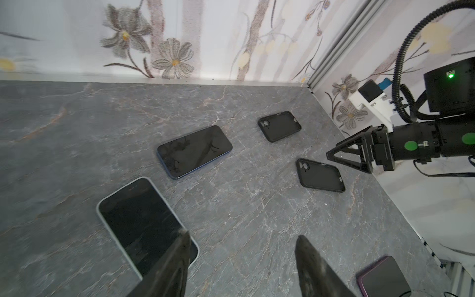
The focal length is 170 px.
Suppose the pale-rimmed phone near <143, 223> stays put and the dark purple-edged phone near <384, 278> gets nudged away from it. Seen from the camera, does the dark purple-edged phone near <384, 278> slide right or left?
Right
Drawing a vertical line through the pale-rimmed phone near <143, 223>, how many of the dark purple-edged phone near <384, 278> and the pale-rimmed phone near <143, 223> lie strictly to its right in the picture: one or none?
One
If paint floods the photo upward from the bottom, does the dark purple-edged phone near <384, 278> stay clear of it longer than the pale-rimmed phone near <143, 223>?
No
